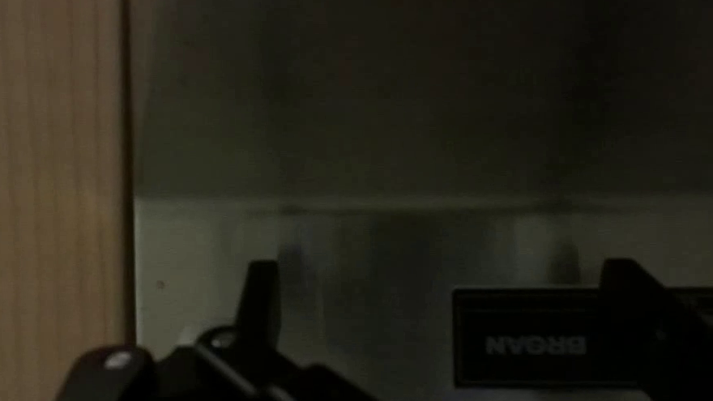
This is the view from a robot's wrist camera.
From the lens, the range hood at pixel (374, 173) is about seven inches away.
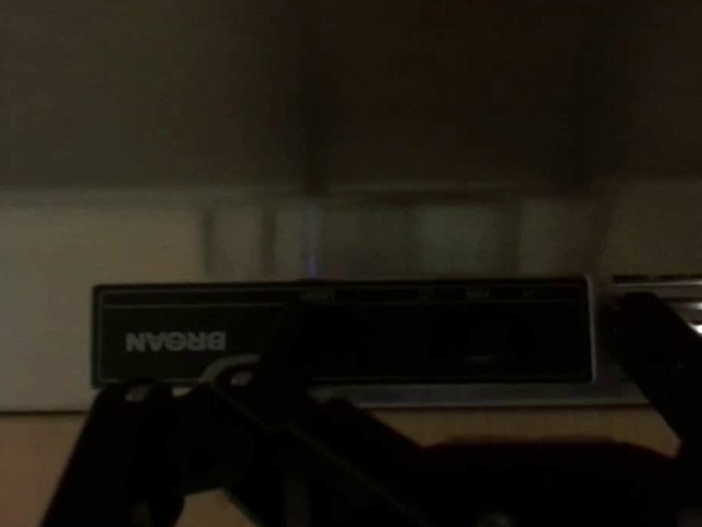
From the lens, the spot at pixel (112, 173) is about seven inches away.
